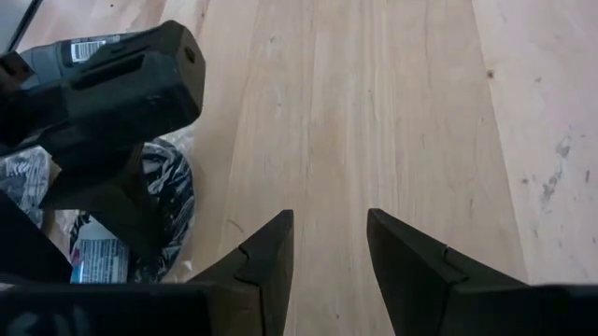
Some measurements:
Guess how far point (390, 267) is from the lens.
8.5 centimetres
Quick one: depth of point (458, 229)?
13.2 centimetres
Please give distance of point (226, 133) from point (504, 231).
15.5 centimetres
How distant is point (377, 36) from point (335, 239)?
12.6 centimetres
